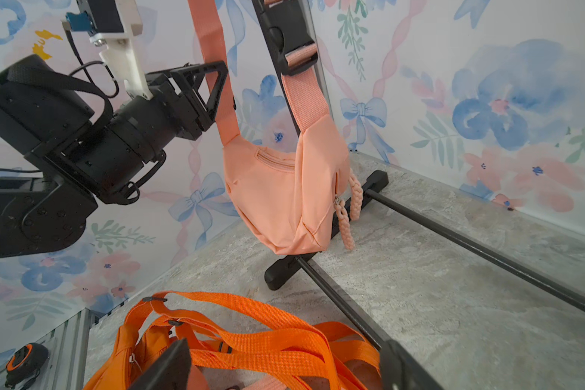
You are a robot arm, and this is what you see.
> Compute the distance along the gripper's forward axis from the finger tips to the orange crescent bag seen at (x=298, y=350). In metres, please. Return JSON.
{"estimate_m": 0.131}
